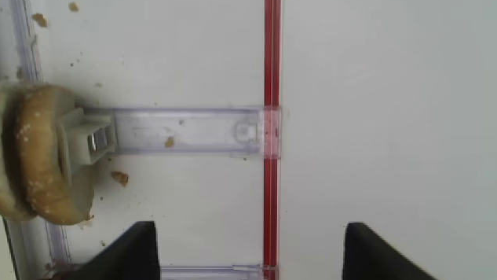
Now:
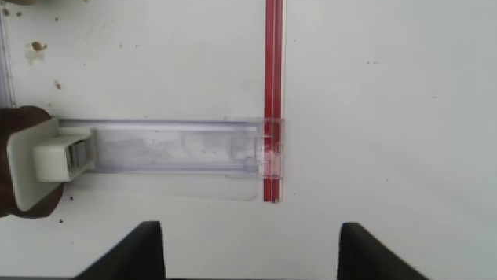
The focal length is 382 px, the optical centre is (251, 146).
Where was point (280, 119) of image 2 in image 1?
[276, 266]
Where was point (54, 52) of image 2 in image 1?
[100, 222]
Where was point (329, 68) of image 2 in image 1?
[313, 231]
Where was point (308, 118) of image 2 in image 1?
[298, 266]
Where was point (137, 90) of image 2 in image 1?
[164, 247]
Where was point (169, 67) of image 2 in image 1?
[189, 231]
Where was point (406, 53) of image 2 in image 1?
[373, 222]
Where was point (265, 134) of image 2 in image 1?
[264, 277]
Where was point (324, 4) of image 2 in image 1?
[309, 189]
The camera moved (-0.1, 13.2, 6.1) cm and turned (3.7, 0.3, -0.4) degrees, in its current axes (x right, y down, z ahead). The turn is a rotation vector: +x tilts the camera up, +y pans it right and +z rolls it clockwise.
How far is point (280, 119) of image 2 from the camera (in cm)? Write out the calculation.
In image 1: (276, 266)
Lens distortion: small
Corrected for the turn = (276, 266) rotated by (-3.7, -0.3, 0.4) degrees = (274, 294)
Shift in y = 294 - 119 = 175 px
Pixels from centre = 294 - 146 = 148 px
Depth = (focal length * move down - pixels from centre * move ahead) / shift = (382 * 13.2 - 148 * 6.1) / 175 = (5042.4 - 902.8) / 175 = 4139.6 / 175 = 23.7 cm
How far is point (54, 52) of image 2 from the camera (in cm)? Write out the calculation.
In image 1: (100, 222)
Lens distortion: small
Corrected for the turn = (100, 222) rotated by (-3.7, -0.3, 0.4) degrees = (95, 247)
Shift in y = 247 - 52 = 195 px
Pixels from centre = 247 - 146 = 101 px
Depth = (focal length * move down - pixels from centre * move ahead) / shift = (382 * 13.2 - 101 * 6.1) / 195 = (5042.4 - 616.1) / 195 = 4426.3 / 195 = 22.7 cm
